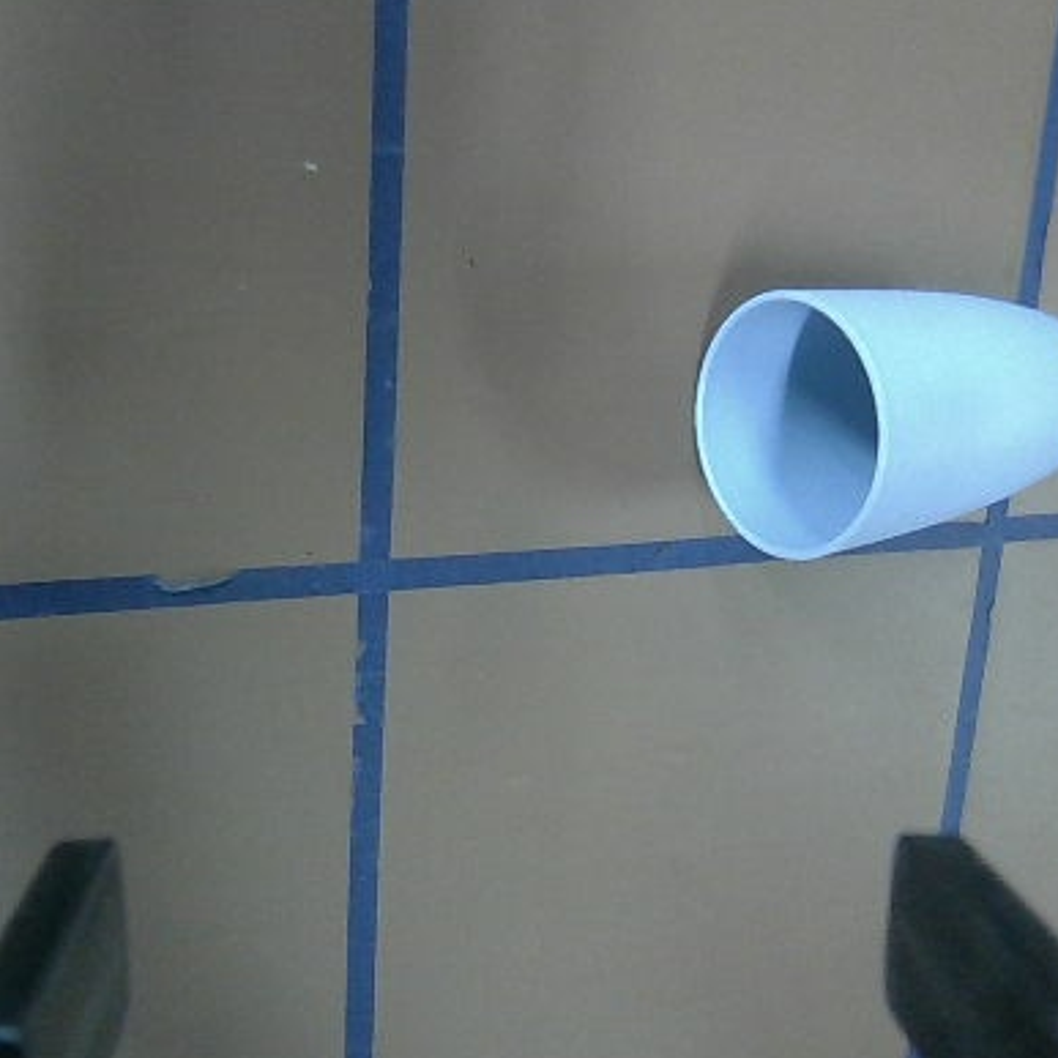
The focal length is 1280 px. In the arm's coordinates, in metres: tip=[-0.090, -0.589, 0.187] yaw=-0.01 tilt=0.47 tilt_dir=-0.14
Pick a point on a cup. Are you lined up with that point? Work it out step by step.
Cup: pixel (911, 436)
Spot straight below the gripper: (116, 510)
Error right in the image ≈ 0.201 m
Error up in the image ≈ 0.015 m
Image right, in the arm's axes = (cos(yaw), sin(yaw)) = (cos(-0.01), sin(-0.01)) = (1.000, -0.010)
Image up, in the arm's axes = (-sin(yaw), cos(yaw)) = (0.010, 1.000)
Move = error right · image right + error up · image up = 0.201 · (1.000, -0.010) + 0.015 · (0.010, 1.000) = (0.201, 0.013) m
New position = tip + move = (-0.090, -0.589) + (0.201, 0.013) = (0.111, -0.576) m
Distance to move = √(0.201² + 0.013²) = 0.201 m
Lined up (within 0.02 m)? 0.201 ≥ 0.02, so no
